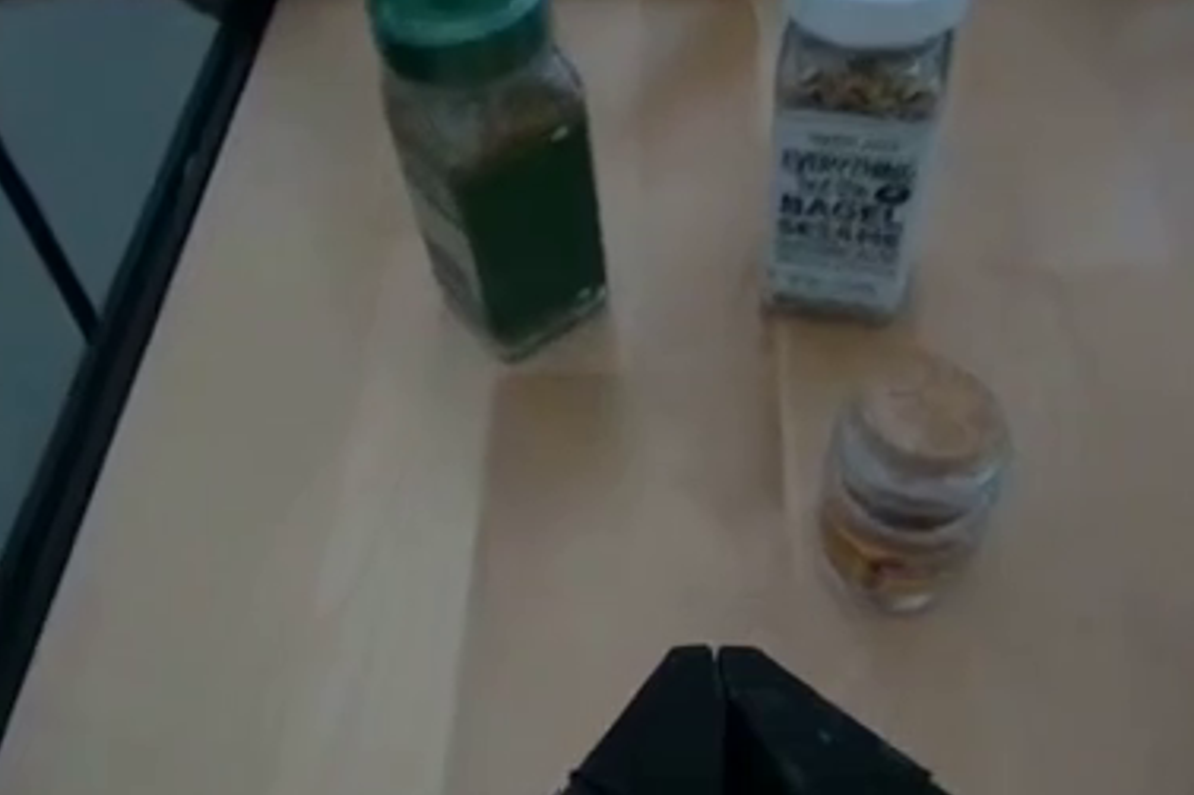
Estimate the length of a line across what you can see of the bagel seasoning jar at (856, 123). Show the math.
True size ≈ 4.0 cm
Edge pixels: (774, 116), (932, 130)
Size in the image = √((932 - 774)² + (130 - 116)²) = 159 px
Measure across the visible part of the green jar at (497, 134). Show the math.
True size ≈ 5.3 cm
Edge pixels: (399, 164), (584, 109)
Size in the image = √((584 - 399)² + (164 - 109)²) = 193 px
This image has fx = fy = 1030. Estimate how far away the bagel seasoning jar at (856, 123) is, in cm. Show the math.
Distance from the camera = focal length · true size / size in the image = 1030 · 4.0 / 159 = 25.9 cm
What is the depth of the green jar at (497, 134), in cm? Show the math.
Distance from the camera = focal length · true size / size in the image = 1030 · 5.3 / 193 = 28.3 cm
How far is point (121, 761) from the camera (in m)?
0.260
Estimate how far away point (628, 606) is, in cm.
27.3
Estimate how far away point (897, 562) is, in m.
0.247
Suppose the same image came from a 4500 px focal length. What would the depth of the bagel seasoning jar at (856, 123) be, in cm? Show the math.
Distance from the camera = focal length · true size / size in the image = 4500 · 4.0 / 159 = 113.2 cm
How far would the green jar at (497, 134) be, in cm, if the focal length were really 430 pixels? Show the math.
Distance from the camera = focal length · true size / size in the image = 430 · 5.3 / 193 = 11.8 cm
